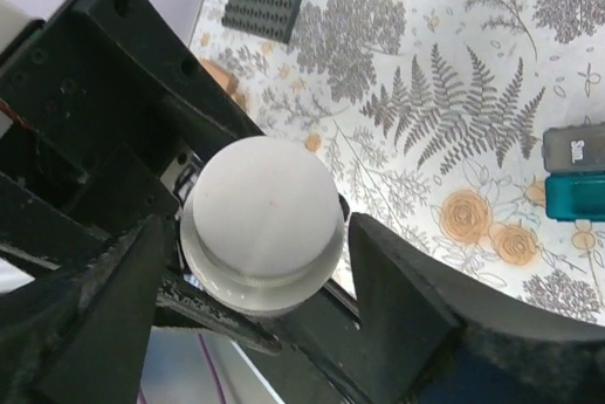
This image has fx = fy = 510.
How far does the camera sit from the white cap seen at (261, 217)?
Answer: 13.2 cm
